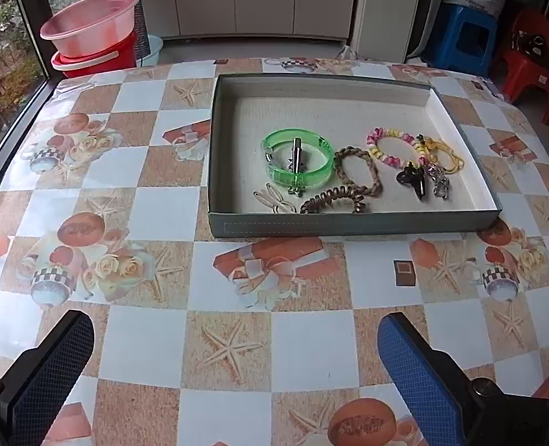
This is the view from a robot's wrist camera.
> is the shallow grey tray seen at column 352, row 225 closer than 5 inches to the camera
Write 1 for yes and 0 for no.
0
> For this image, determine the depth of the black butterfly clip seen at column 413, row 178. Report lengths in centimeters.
33.1 centimeters
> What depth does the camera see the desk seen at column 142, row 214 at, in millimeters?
307 millimeters
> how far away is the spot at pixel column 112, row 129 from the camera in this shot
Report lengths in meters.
0.372 meters
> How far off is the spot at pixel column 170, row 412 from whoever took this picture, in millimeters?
211 millimeters
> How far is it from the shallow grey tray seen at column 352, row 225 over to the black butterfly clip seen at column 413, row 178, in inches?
3.9 inches
